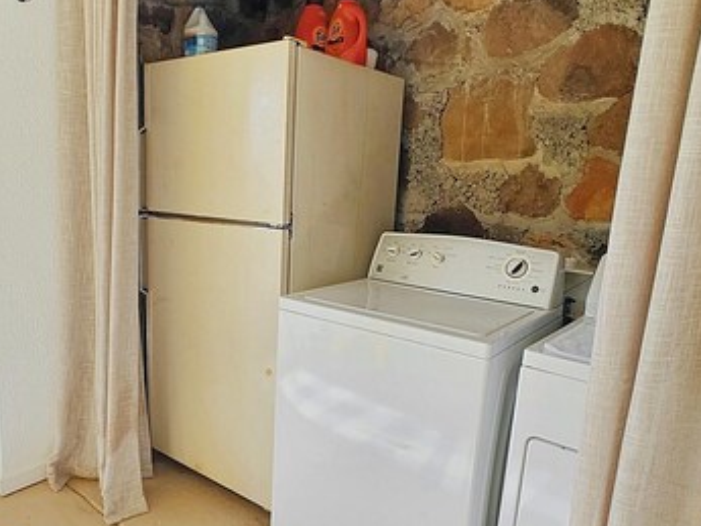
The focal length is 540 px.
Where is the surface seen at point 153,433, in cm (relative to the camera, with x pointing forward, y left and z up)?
(225, 88, -76)

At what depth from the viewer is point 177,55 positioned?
7.52 feet

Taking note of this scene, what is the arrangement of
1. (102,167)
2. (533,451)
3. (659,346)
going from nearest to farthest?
(659,346) → (533,451) → (102,167)

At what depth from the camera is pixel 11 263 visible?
190 centimetres

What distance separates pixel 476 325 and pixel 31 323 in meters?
1.69

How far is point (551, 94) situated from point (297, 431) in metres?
1.46

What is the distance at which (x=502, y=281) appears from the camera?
1.80 metres

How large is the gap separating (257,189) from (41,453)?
56.6 inches

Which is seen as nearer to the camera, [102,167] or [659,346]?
[659,346]

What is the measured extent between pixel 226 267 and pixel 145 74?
835 mm

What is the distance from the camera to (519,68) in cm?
206

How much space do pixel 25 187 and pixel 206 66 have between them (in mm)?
830

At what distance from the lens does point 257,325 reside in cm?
187

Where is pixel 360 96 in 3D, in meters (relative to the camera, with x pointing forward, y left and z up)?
(2.04, -0.02, 0.62)

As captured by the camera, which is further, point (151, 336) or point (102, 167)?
point (151, 336)

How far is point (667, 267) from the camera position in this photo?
0.90 meters

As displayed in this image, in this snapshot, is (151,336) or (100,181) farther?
(151,336)

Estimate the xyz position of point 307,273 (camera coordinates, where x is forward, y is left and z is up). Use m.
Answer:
(1.91, 0.16, -0.04)

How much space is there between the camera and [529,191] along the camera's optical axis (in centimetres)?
208

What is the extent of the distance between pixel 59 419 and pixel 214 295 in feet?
2.69

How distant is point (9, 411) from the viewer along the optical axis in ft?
6.35

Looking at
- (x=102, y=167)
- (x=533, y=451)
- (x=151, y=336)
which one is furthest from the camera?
(x=151, y=336)

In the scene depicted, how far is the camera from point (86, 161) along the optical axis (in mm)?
1934
